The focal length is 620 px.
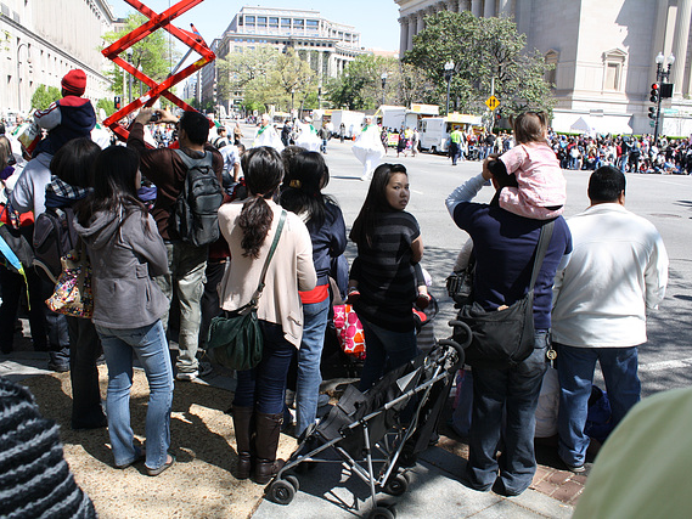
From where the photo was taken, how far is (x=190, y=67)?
7.19 meters

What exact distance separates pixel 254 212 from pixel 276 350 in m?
0.82

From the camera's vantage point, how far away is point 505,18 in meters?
57.8

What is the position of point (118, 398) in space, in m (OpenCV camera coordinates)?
(-1.37, 0.83, 3.71)

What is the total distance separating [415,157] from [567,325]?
3374 centimetres

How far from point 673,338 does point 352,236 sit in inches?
179

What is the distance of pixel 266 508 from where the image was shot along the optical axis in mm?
3495

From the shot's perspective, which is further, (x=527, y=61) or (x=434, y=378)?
(x=527, y=61)

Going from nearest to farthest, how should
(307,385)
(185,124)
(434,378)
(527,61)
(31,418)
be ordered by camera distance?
(31,418), (434,378), (307,385), (185,124), (527,61)

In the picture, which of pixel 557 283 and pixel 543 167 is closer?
pixel 543 167

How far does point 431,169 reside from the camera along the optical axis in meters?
27.2

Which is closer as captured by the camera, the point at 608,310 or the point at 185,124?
the point at 608,310

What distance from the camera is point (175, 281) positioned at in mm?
5183

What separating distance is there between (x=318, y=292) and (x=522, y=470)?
1660 millimetres

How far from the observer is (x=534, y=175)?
135 inches

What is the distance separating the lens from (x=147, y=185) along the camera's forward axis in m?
5.95

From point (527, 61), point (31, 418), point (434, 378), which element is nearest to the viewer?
point (31, 418)

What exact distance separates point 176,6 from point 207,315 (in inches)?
142

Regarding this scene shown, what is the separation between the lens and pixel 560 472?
13.5 ft

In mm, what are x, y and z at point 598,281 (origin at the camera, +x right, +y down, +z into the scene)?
(1621, 140, 4023)

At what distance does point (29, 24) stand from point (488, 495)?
7452 centimetres

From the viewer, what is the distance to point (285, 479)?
3540mm

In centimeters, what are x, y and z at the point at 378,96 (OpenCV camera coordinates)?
(368, -1835, 7015)
